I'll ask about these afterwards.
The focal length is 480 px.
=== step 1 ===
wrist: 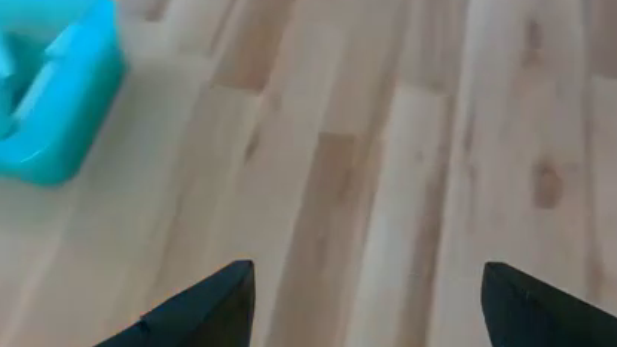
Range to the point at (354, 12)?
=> around 374 mm
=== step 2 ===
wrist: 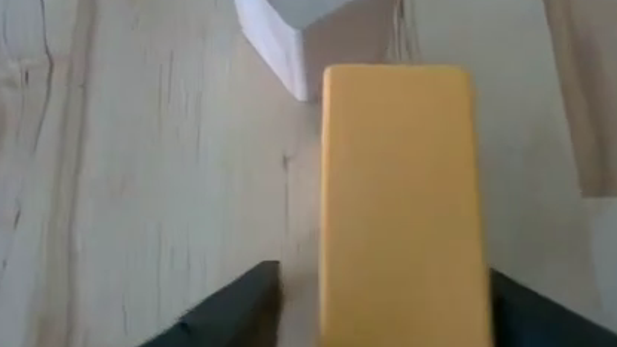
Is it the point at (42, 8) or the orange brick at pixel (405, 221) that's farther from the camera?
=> the point at (42, 8)
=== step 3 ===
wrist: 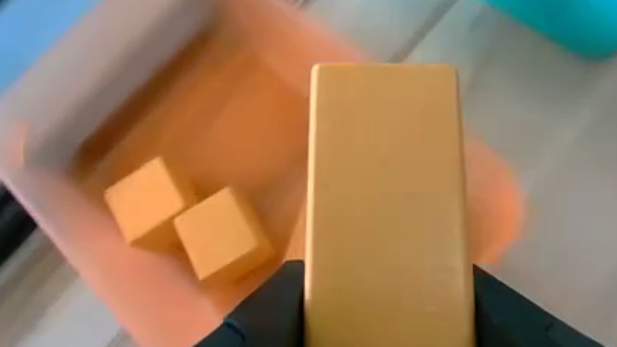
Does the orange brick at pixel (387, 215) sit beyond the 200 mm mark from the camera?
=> no
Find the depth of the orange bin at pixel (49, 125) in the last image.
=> around 232 mm
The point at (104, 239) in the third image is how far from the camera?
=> around 238 mm
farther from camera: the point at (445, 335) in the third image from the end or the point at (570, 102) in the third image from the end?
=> the point at (570, 102) in the third image from the end
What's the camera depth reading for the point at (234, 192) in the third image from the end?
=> around 307 mm
